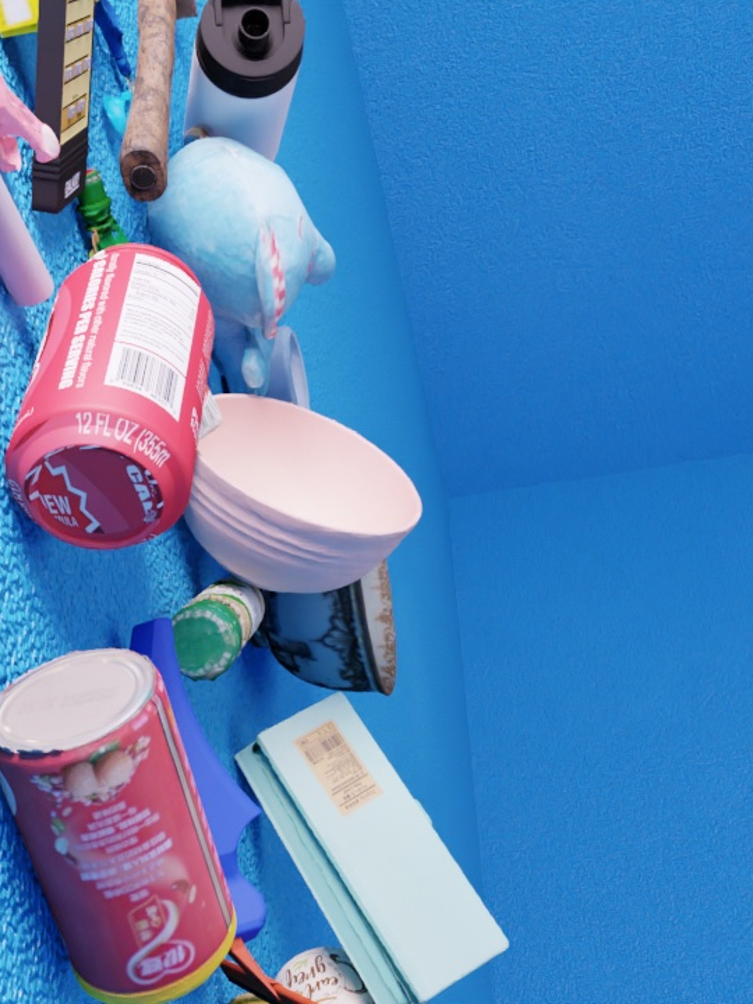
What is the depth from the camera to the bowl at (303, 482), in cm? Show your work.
Opposite edges: (183, 512), (422, 512)
Actual size across the line of sight: about 14.4 cm
Size in pixels = 422 - 183 = 239 px
Focal length: about 1280 px
Depth = focal length * actual size / size in pixels = 1280 * 14.4 / 239 = 77.1 cm
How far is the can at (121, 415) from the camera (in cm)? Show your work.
Opposite edges: (168, 251), (73, 545)
Actual size across the line of sight: about 13.3 cm
Size in pixels = sqrt((168 - 73)^2 + (545 - 251)^2) = 309 px
Depth = focal length * actual size / size in pixels = 1280 * 13.3 / 309 = 55.1 cm
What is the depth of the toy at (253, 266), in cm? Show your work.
Opposite edges: (181, 147), (286, 344)
Actual size across the line of sight: about 14.2 cm
Size in pixels = sqrt((286 - 181)^2 + (344 - 147)^2) = 223 px
Depth = focal length * actual size / size in pixels = 1280 * 14.2 / 223 = 81.5 cm
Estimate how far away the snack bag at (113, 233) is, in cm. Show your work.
Opposite edges: (82, 190), (205, 435)
Actual size across the line of sight: about 14.6 cm
Size in pixels = sqrt((205 - 82)^2 + (435 - 190)^2) = 274 px
Depth = focal length * actual size / size in pixels = 1280 * 14.6 / 274 = 68.2 cm
